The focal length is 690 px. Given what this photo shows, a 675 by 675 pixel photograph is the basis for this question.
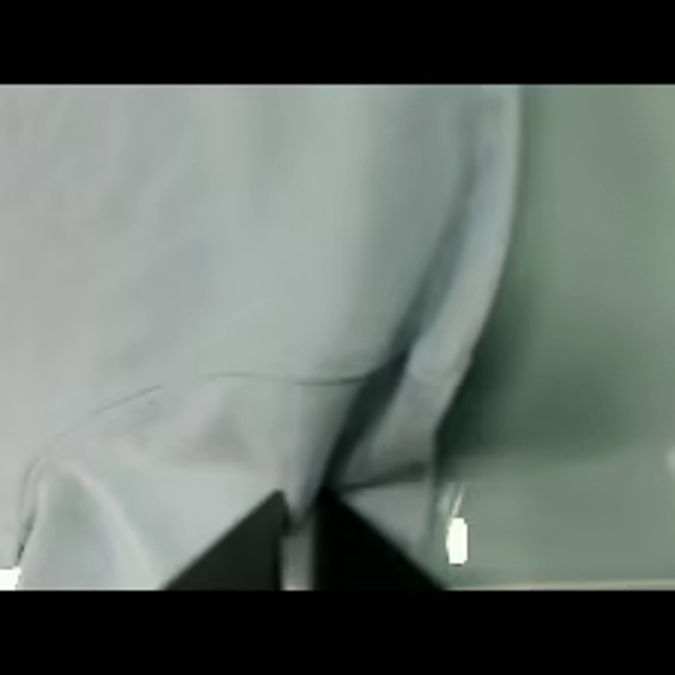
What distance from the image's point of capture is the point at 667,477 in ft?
0.46

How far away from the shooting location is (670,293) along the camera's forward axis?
12.4 cm
